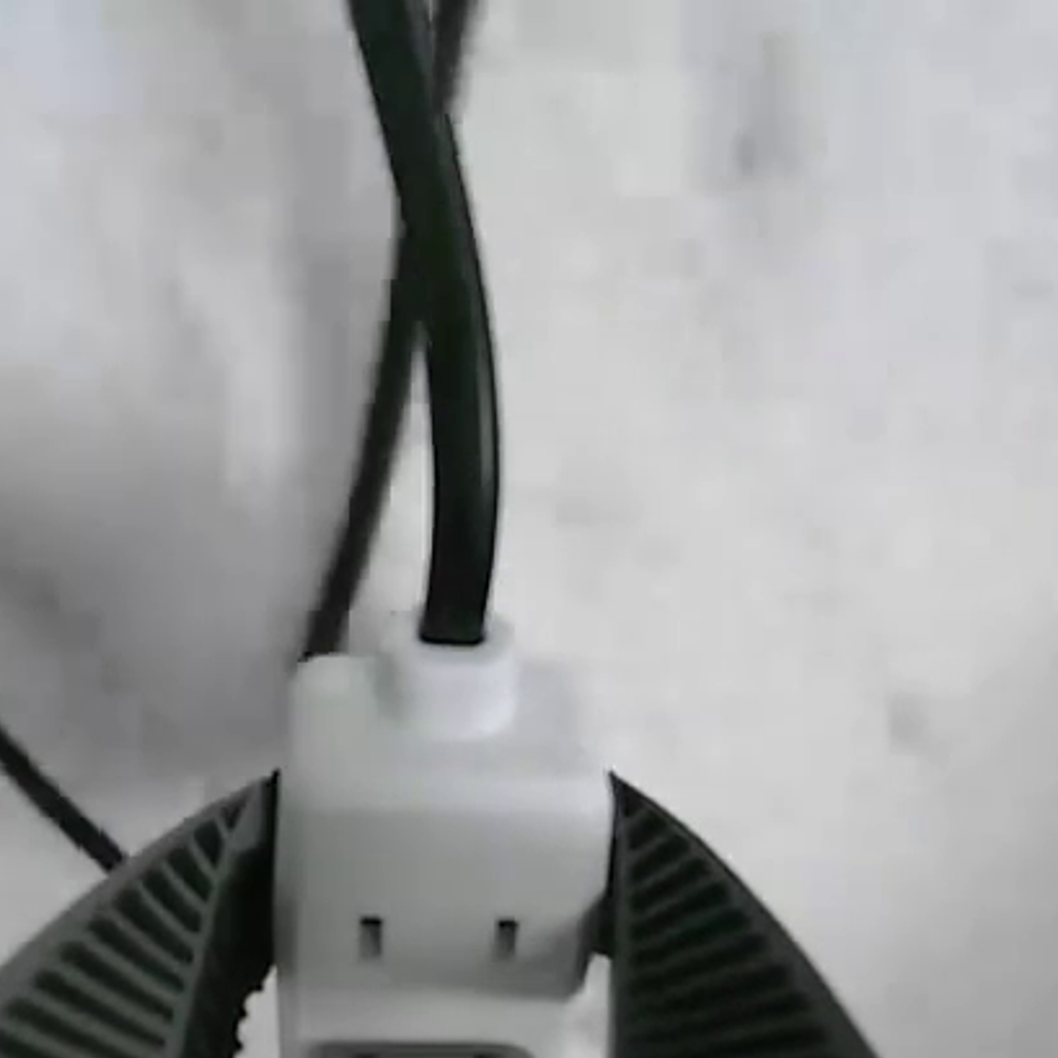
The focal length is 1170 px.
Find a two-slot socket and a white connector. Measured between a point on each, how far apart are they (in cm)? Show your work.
Two-slot socket: pixel (371, 932), depth ≈ 10.4 cm
White connector: pixel (446, 792), depth ≈ 9.8 cm
Difference in the image plane ≈ 1.5 cm
Depth difference = 10.4 − 9.8 = 0.6 cm
Total distance = √(difference in the image plane² + depth difference²) = √(1.5² + 0.6²) = 1.6 cm
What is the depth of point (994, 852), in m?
0.172
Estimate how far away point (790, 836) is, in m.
0.168
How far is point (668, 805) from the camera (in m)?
0.163
